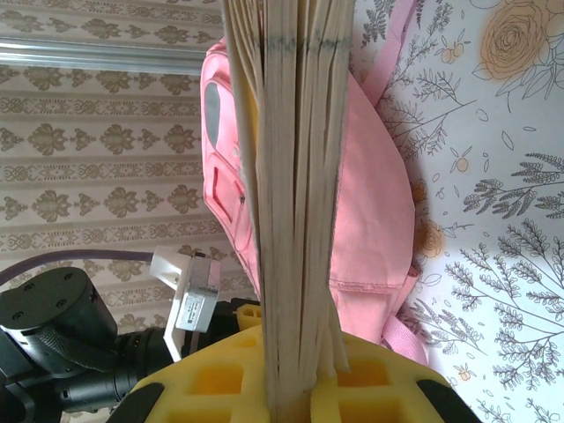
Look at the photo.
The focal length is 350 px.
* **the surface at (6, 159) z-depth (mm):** 695
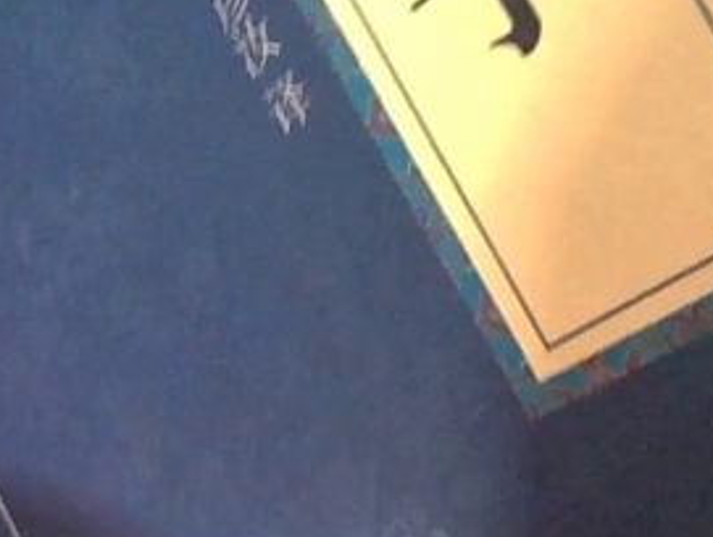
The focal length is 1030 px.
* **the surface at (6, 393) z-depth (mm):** 146
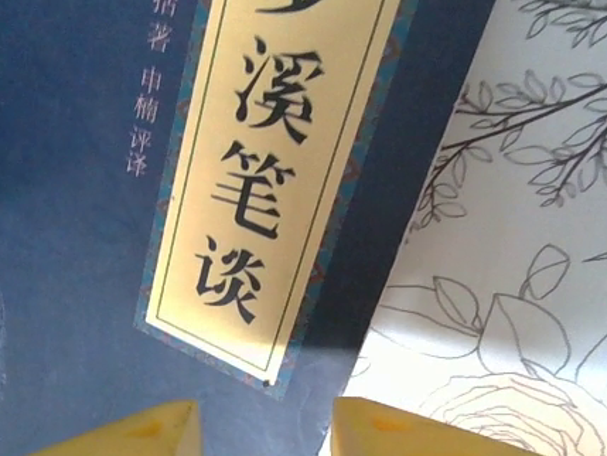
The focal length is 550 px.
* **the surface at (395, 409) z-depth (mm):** 85
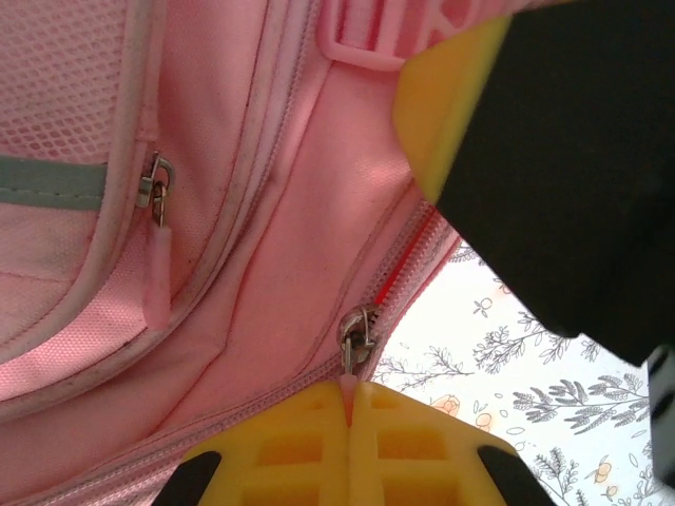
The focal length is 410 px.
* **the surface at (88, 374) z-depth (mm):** 123
